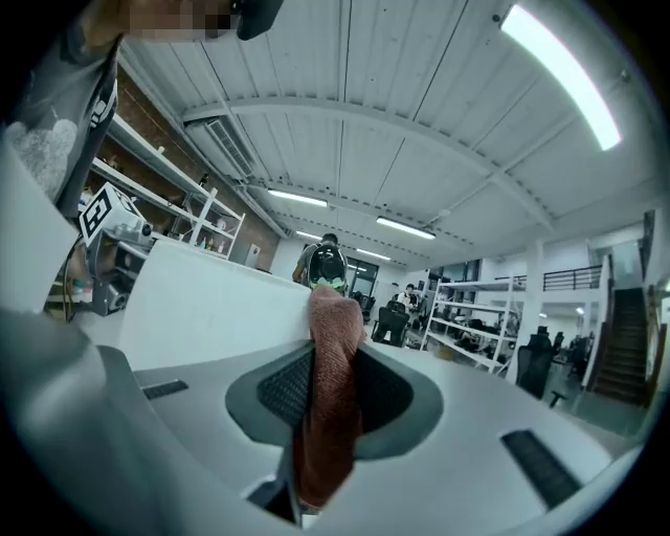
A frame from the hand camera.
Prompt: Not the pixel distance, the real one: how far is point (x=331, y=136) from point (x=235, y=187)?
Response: Somewhere around 283 cm.

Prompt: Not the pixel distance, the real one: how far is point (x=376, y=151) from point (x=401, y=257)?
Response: Somewhere around 380 cm.

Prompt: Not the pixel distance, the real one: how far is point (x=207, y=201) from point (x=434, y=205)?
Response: Somewhere around 376 cm.

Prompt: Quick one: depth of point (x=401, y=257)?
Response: It's 499 cm away.

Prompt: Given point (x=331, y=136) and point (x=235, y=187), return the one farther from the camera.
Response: Point (x=235, y=187), I'd say.

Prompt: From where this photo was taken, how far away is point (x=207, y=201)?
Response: It's roughly 203 cm from the lens.

